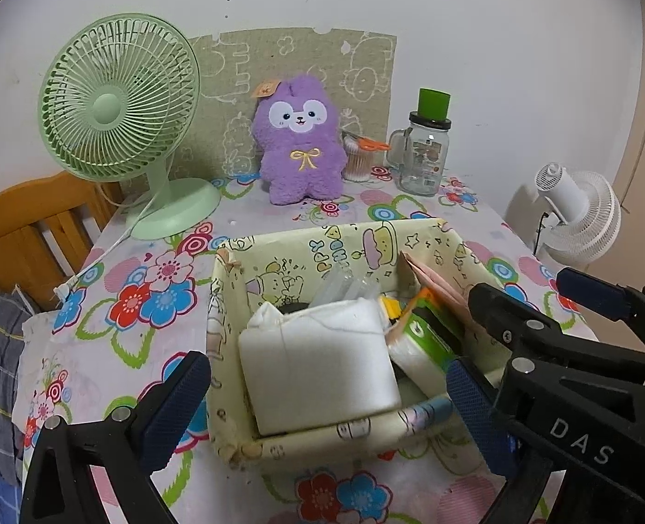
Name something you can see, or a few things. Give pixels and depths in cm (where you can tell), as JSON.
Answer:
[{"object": "green fan", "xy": [120, 102], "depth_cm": 21.0}, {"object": "white folded cloth", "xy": [318, 360], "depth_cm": 15.1}, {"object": "wooden headboard", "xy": [21, 236]}]

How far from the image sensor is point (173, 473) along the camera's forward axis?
6.00 inches

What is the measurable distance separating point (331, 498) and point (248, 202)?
418 millimetres

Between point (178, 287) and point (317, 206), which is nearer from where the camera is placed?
point (178, 287)

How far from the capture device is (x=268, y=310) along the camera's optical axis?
17.3cm

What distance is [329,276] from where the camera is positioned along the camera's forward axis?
240mm

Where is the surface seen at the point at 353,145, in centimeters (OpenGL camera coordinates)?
(5.3, 20.5, -46.7)

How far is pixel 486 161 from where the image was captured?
604 millimetres

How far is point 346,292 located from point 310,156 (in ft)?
0.867

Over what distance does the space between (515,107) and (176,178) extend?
80.1cm

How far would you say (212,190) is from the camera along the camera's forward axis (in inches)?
17.51

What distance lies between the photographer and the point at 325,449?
10.2 centimetres

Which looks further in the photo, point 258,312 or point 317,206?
point 317,206

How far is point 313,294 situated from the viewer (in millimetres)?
249

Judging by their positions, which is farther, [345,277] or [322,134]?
[322,134]

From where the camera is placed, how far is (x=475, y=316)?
0.385 ft

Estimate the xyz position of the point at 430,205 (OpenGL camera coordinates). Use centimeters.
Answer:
(18.3, 9.7, -45.2)

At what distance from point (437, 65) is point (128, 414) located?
649mm
